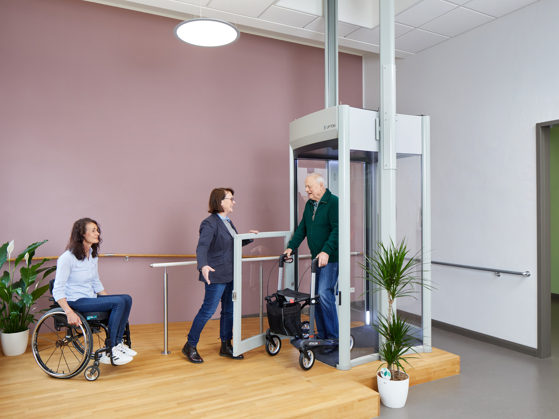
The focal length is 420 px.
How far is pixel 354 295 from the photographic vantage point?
3.43 m

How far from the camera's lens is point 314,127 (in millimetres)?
3412

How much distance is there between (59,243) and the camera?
13.4ft

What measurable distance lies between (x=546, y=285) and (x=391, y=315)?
185cm

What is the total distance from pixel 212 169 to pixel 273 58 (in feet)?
5.33

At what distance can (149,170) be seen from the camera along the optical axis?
4.47m

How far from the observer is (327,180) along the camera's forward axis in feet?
12.1

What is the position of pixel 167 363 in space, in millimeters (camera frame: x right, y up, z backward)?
(-894, -1233, -3300)

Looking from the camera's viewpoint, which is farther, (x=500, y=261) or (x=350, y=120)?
(x=500, y=261)

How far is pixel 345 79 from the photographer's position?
18.9 ft

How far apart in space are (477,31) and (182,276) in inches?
164

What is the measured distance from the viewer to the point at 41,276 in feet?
13.1

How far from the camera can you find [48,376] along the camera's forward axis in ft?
9.67

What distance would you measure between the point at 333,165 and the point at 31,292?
3.09m

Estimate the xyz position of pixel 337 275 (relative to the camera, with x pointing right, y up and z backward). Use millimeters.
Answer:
(475, -548, -3452)

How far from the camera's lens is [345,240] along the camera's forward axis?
3179mm

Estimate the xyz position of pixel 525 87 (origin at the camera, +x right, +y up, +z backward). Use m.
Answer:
(2.36, 1.17, -4.06)

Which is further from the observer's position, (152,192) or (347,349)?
(152,192)

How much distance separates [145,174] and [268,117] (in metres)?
1.67

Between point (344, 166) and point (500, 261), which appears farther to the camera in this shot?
point (500, 261)

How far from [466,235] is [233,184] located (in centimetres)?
267
